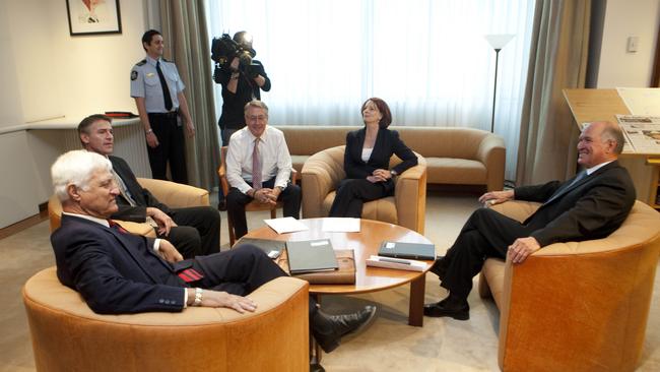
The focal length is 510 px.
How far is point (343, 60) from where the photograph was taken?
212 inches

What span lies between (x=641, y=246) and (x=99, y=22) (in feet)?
16.0

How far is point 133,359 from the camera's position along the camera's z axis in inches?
57.6

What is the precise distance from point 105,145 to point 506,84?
3.86 metres

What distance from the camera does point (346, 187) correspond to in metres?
3.49

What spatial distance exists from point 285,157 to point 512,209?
1.59 metres

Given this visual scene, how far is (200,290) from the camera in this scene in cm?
168

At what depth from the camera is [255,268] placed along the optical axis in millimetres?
2123

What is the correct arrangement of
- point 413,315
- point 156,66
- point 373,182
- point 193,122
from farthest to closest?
point 193,122 > point 156,66 > point 373,182 > point 413,315

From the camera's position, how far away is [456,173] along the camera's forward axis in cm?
468

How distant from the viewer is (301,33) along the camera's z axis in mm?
5355

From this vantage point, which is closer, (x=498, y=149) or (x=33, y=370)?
(x=33, y=370)

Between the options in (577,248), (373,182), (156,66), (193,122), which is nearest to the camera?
(577,248)

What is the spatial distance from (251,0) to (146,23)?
110cm

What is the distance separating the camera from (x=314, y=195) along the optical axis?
11.7 ft

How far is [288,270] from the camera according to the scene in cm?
233

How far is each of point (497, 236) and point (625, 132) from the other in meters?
1.82

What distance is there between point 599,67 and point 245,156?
3016 mm

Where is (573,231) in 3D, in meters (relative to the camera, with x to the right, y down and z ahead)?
(1.04, 0.19, 2.20)

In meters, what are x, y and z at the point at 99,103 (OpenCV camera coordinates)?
(-2.31, -0.83, 5.14)

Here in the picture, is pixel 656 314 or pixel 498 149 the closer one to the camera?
pixel 656 314

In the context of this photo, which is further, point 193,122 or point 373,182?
point 193,122

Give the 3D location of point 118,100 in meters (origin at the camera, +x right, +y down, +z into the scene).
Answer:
(-2.11, -0.85, 5.11)
